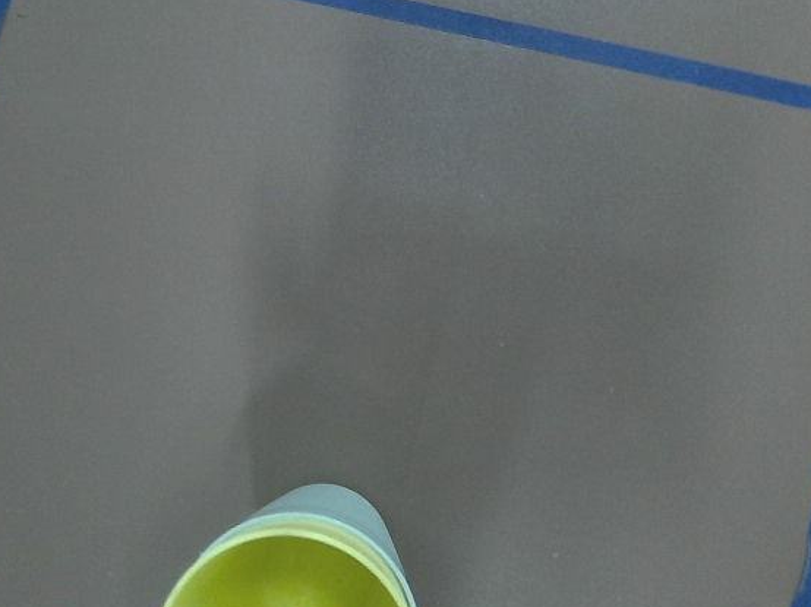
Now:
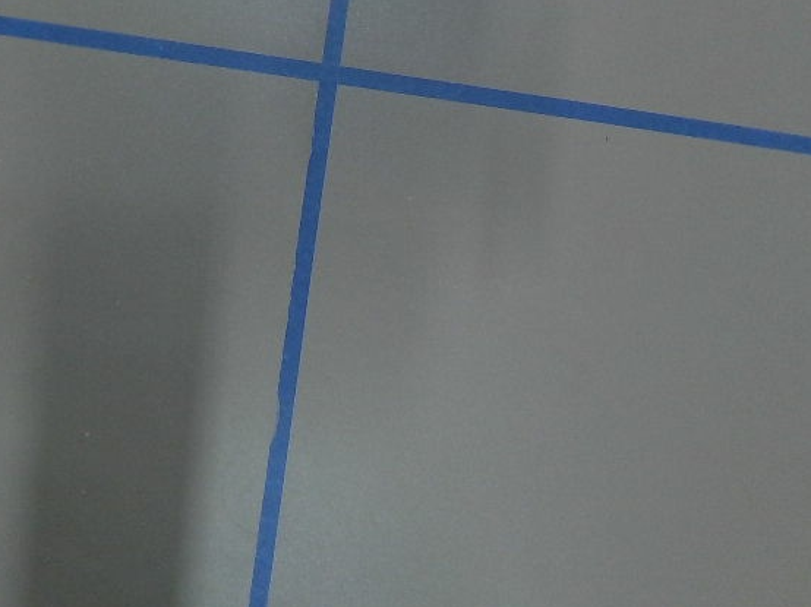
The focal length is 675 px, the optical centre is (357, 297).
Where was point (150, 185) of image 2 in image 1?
[666, 244]
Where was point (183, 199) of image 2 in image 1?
[708, 266]
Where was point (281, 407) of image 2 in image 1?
[810, 549]
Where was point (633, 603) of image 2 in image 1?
out of view
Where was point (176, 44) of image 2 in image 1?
[716, 71]
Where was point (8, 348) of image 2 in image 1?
[469, 432]
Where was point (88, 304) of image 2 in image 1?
[574, 388]
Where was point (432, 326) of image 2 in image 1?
out of view
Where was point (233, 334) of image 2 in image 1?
[756, 446]
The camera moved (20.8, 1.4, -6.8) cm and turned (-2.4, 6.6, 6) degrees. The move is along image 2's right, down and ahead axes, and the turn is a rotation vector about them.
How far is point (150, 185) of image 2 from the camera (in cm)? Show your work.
In image 1: (666, 244)
Lens distortion: small
Without the rotation = (666, 244) rotated by (2.4, -6.6, -6) degrees = (569, 192)
Disparity in x = 569 - 150 = 419 px
Pixels from centre = 569 - 357 = 212 px
Depth = (focal length * move right - pixels from centre * move ahead) / disparity = (675 * 20.8 - 212 * (-6.8)) / 419 = (14040 - (-1441.6)) / 419 = 15481.6 / 419 = 36.9 cm
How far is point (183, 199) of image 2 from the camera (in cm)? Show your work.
In image 1: (708, 266)
Lens distortion: small
Without the rotation = (708, 266) rotated by (2.4, -6.6, -6) degrees = (609, 209)
Disparity in x = 609 - 183 = 426 px
Pixels from centre = 609 - 357 = 252 px
Depth = (focal length * move right - pixels from centre * move ahead) / disparity = (675 * 20.8 - 252 * (-6.8)) / 426 = (14040 - (-1713.6)) / 426 = 15753.6 / 426 = 37.0 cm
